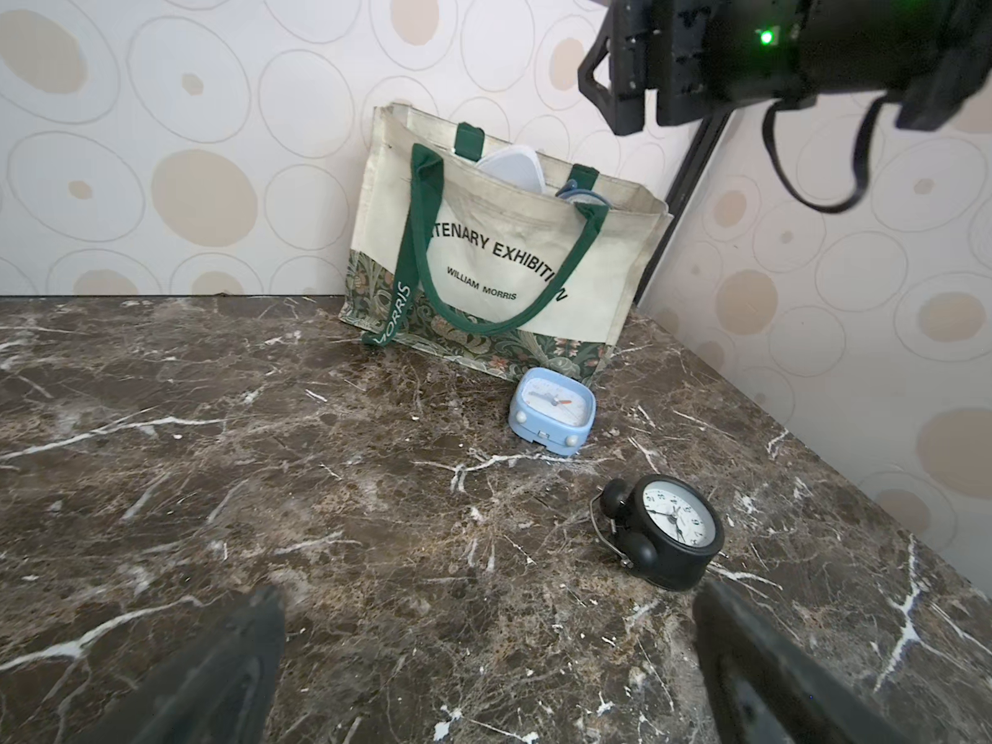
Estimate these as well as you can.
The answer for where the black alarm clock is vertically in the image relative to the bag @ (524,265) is down.
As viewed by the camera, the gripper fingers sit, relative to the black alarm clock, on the left.
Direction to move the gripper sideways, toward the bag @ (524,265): right.
